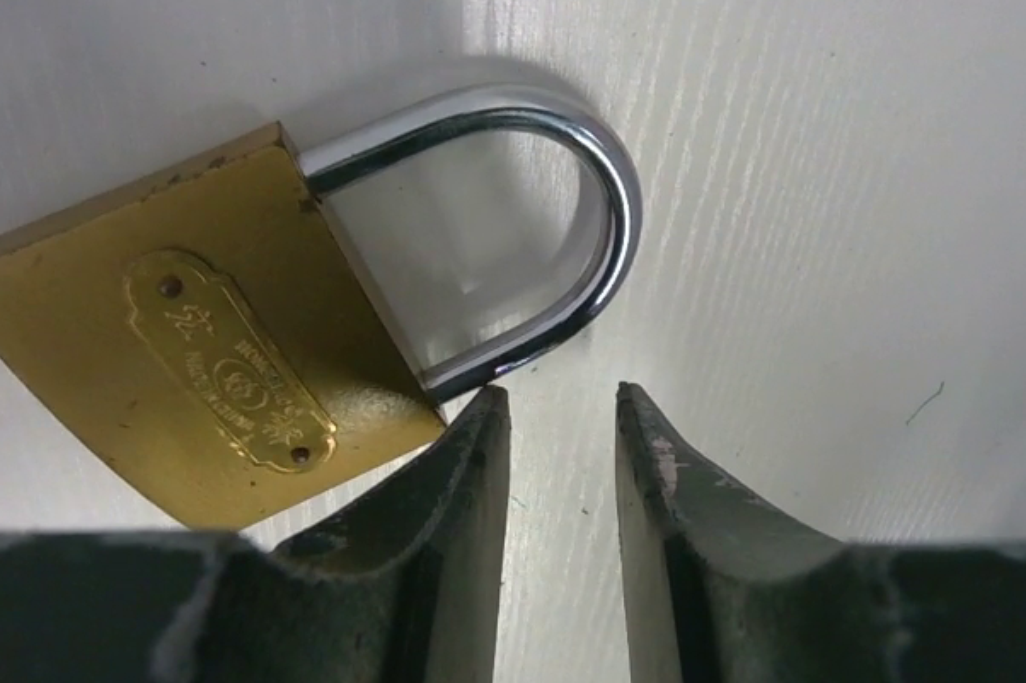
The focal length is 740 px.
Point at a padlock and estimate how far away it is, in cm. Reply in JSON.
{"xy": [169, 305], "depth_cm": 10.8}
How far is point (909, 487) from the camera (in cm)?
23.8
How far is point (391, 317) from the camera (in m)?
0.14
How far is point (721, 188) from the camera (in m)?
0.15
